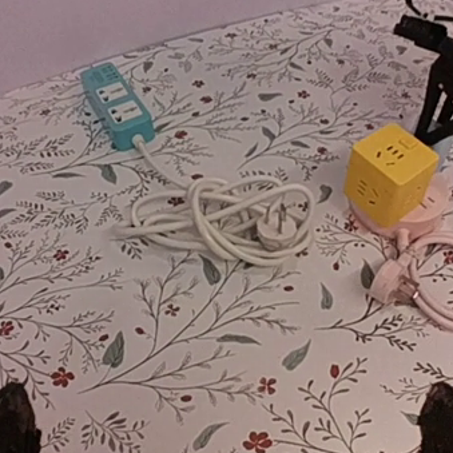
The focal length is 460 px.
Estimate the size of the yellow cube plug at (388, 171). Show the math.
Actual span ≈ 8.2 cm
Edges: (361, 210), (414, 136)
Span in pixels = √((414 − 361)² + (210 − 136)²) = 91 px
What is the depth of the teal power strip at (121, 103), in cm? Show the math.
Actual span ≈ 5.3 cm
Edges: (98, 117), (135, 95)
Span in pixels = √((135 − 98)² + (117 − 95)²) = 43 px
Depth = focal length × actual span / span in pixels = 460 × 5.3 / 43 = 56.7 cm
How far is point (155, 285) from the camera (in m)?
0.39
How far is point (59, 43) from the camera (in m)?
0.62
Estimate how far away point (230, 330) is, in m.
0.36
